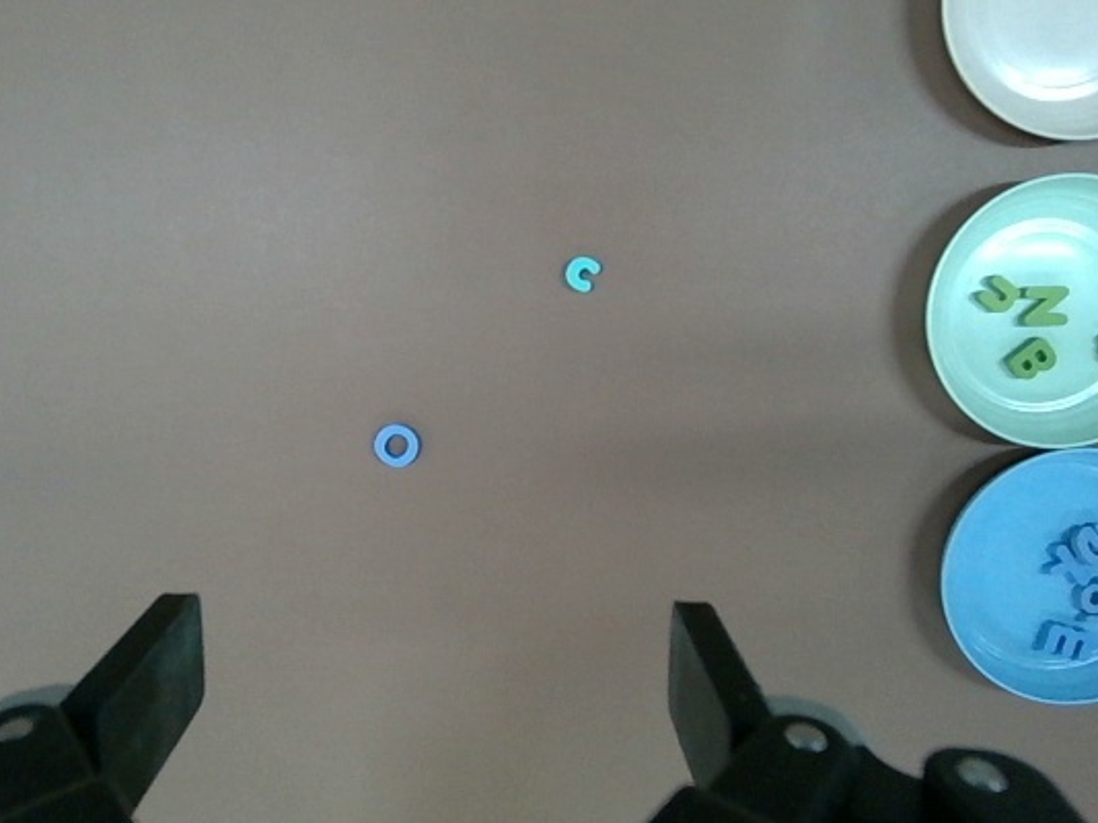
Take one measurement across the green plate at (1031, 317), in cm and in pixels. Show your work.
Real span ≈ 19.3 cm
Edge pixels: (1033, 182), (1033, 445)
Apparent span = 445 − 182 = 263 px
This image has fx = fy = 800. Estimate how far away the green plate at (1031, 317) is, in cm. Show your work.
Depth = focal length × real span ÷ apparent span = 800 × 19.3 ÷ 263 = 58.7 cm
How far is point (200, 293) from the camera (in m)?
0.601
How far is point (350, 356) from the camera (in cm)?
60.5
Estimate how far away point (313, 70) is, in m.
0.584
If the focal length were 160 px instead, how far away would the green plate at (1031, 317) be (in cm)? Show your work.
Depth = focal length × real span ÷ apparent span = 160 × 19.3 ÷ 263 = 11.7 cm
